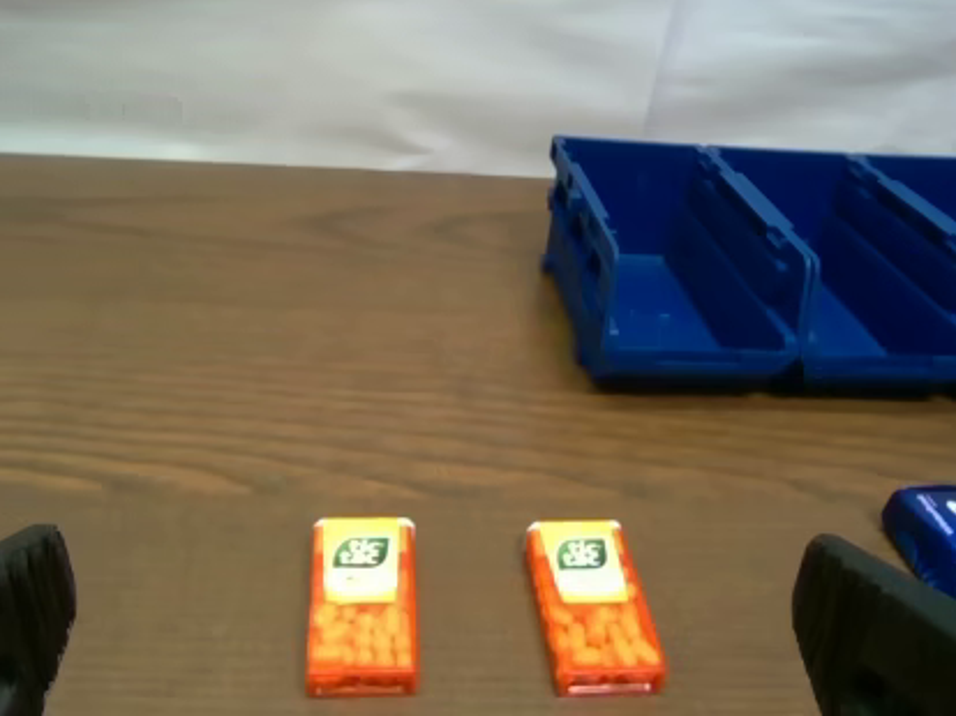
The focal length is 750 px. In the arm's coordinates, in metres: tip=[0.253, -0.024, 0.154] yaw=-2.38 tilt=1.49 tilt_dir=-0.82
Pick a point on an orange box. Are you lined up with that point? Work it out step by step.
Orange box: pixel (366, 613)
Going straight down, the gripper lands: below the picture
Offset right in the picture ≈ -0.013 m
Offset up in the picture ≈ 0.098 m
Picture right, in the arm's axes = (cos(yaw), sin(yaw)) = (cos(-2.38), sin(-2.38)) = (-0.724, -0.690)
Picture up, in the arm's axes = (-sin(yaw), cos(yaw)) = (0.690, -0.724)
Move = offset right * picture right + offset up * picture up = -0.013 * (-0.724, -0.690) + 0.098 * (0.690, -0.724) = (0.077, -0.062) m
Target = tip + move = (0.253, -0.024) + (0.077, -0.062) = (0.330, -0.086) m
Distance to move = sqrt(0.077^2 + (-0.062)^2) = 0.099 m
Lined up (within 0.02 m)? 0.099 >= 0.02, so no
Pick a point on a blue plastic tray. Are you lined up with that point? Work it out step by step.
Blue plastic tray: pixel (749, 264)
Going straight down, the gripper lands: below the picture
Offset right in the picture ≈ 0.165 m
Offset up in the picture ≈ 0.293 m
Picture right, in the arm's axes = (cos(yaw), sin(yaw)) = (cos(-2.38), sin(-2.38)) = (-0.724, -0.690)
Picture up, in the arm's axes = (-sin(yaw), cos(yaw)) = (0.690, -0.724)
Move = offset right * picture right + offset up * picture up = 0.165 * (-0.724, -0.690) + 0.293 * (0.690, -0.724) = (0.083, -0.326) m
Target = tip + move = (0.253, -0.024) + (0.083, -0.326) = (0.336, -0.350) m
Distance to move = sqrt(0.083^2 + (-0.326)^2) = 0.336 m
Lined up (within 0.02 m)? 0.336 >= 0.02, so no
